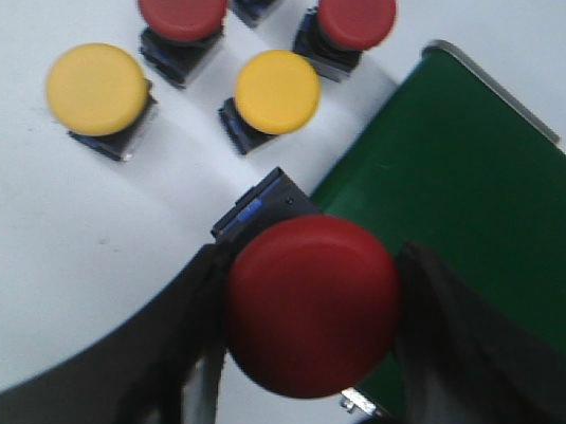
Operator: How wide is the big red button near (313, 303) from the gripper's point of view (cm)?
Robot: 3.7 cm
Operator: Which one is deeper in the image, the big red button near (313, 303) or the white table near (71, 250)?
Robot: the white table
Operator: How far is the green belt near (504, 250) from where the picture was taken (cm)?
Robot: 24.7 cm
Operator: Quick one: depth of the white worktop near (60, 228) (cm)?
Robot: 26.8 cm
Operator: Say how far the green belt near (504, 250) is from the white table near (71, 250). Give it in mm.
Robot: 216 mm
